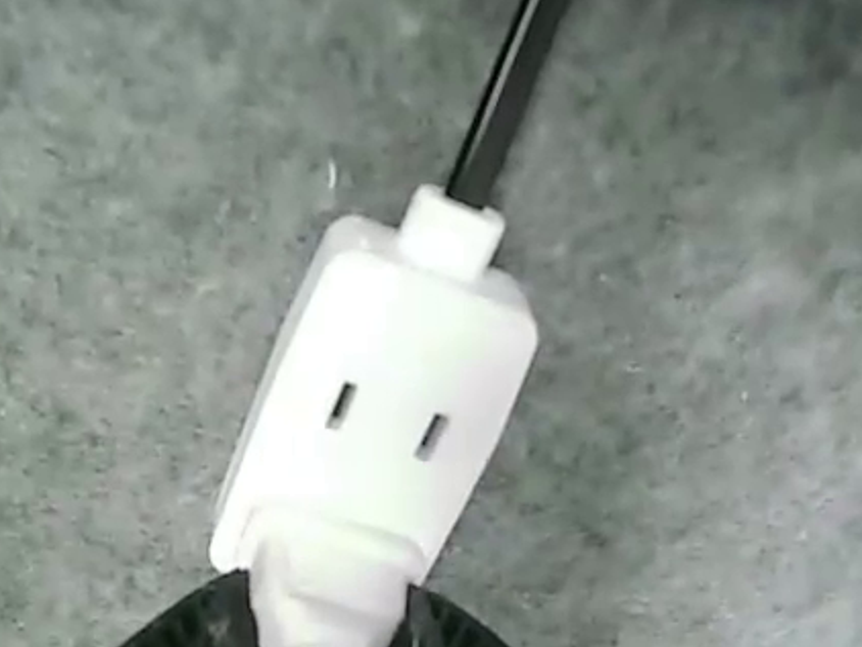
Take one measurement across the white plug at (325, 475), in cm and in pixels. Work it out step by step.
Physical size ~ 3.0 cm
Edges: (240, 443), (452, 524)
Size in the image = sqrt((452 - 240)**2 + (524 - 443)**2) = 227 px
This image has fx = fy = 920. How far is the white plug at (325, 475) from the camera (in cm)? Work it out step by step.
Depth = focal length * physical size / size in the image = 920 * 3.0 / 227 = 12.2 cm
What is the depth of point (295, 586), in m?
0.117
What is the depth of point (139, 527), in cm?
13.4
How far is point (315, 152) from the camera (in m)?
0.109
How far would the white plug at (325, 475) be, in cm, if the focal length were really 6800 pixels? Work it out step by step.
Depth = focal length * physical size / size in the image = 6800 * 3.0 / 227 = 89.9 cm
